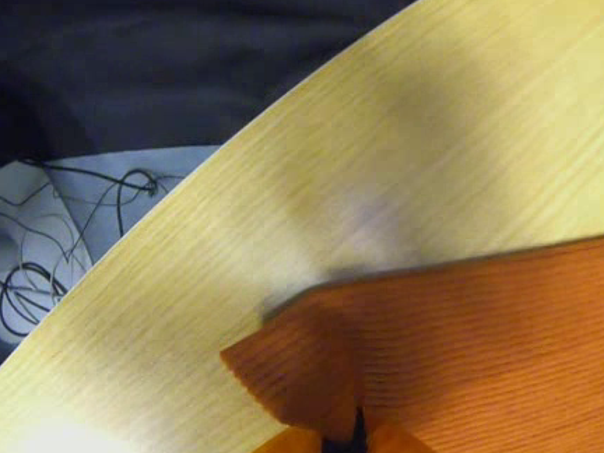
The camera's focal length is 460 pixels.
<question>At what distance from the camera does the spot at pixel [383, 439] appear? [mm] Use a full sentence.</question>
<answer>The range from the camera to the spot at pixel [383, 439] is 117 mm.</answer>
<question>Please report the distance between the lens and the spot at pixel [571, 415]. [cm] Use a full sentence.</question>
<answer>Measured from the camera, the spot at pixel [571, 415] is 13.3 cm away.</answer>
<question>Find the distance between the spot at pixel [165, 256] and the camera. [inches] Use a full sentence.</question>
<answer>The spot at pixel [165, 256] has a depth from the camera of 5.5 in.</answer>
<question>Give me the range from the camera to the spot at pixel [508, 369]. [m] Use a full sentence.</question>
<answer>The distance between the lens and the spot at pixel [508, 369] is 0.132 m.</answer>
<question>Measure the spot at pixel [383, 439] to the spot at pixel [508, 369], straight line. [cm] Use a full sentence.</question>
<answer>A string stretched from the spot at pixel [383, 439] to the spot at pixel [508, 369] would measure 5.1 cm.</answer>
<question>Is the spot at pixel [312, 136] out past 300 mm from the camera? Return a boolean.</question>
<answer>false</answer>
